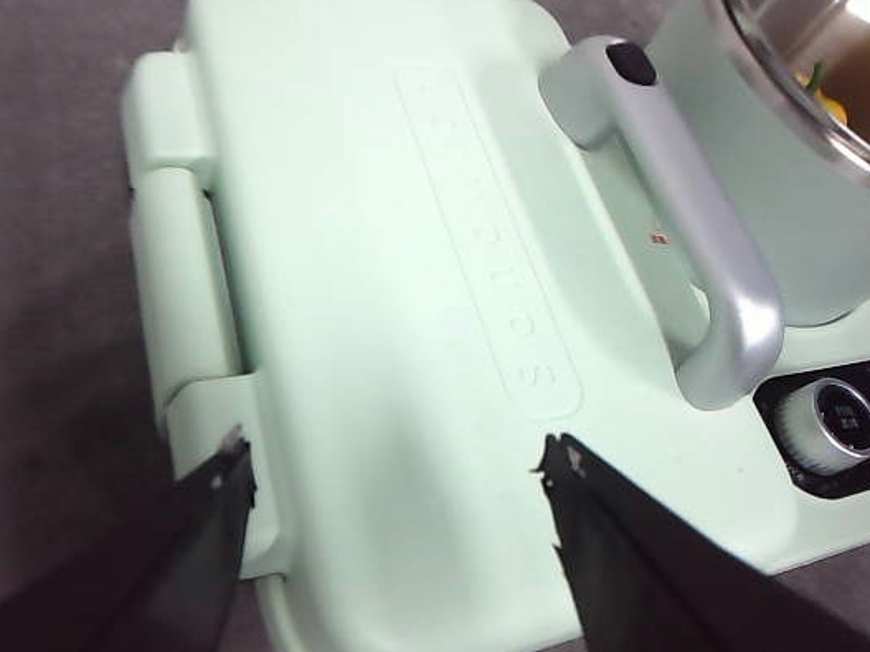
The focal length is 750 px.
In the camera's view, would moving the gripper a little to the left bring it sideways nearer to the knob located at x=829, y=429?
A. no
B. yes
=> A. no
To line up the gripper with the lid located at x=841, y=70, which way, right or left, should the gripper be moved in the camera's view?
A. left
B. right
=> B. right
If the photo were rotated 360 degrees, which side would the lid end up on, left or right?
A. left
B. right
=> B. right
